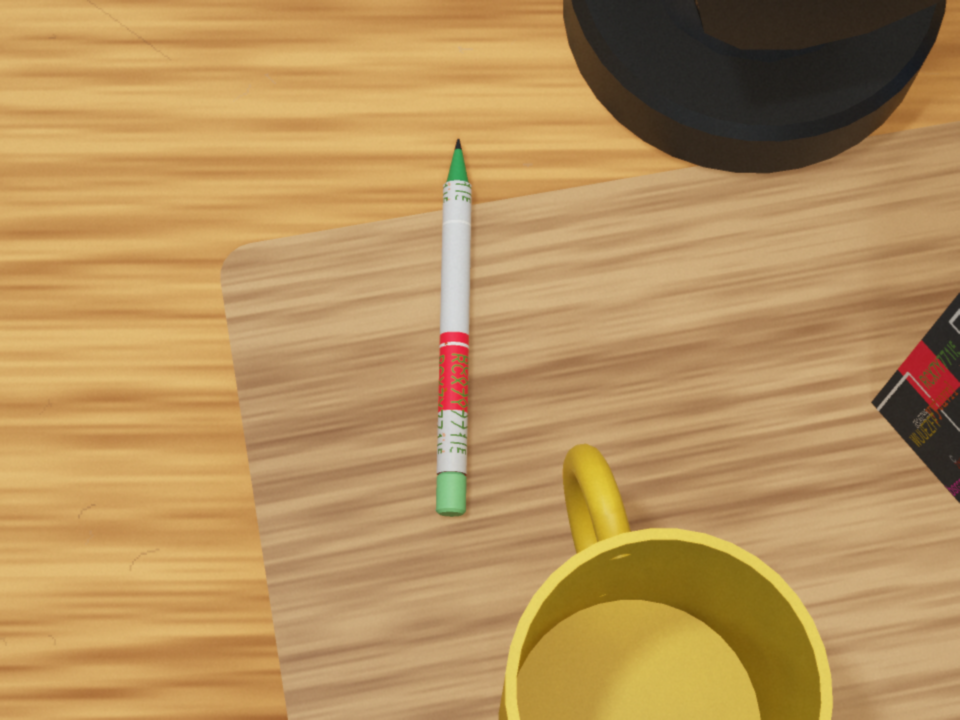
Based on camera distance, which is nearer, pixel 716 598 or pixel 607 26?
pixel 716 598

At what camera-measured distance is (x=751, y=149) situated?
1.957 feet

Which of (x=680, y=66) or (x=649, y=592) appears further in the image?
(x=680, y=66)

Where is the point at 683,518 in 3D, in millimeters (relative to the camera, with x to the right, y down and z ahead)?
(67, 53, 583)

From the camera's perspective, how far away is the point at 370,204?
617mm

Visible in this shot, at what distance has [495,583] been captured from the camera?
576mm

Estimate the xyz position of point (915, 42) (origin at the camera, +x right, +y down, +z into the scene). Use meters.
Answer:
(0.148, -0.108, 0.597)

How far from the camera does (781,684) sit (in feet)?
1.70

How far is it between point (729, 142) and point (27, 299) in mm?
246

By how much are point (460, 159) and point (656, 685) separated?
0.19 metres

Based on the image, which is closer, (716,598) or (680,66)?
(716,598)

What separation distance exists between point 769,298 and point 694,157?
56mm

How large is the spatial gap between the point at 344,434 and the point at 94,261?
0.11m

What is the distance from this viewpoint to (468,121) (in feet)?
2.06

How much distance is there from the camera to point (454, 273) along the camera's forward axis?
59.7cm

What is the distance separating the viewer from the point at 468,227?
605 mm

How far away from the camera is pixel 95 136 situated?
2.048 ft

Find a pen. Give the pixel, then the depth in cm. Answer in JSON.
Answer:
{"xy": [454, 340], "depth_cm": 59.0}
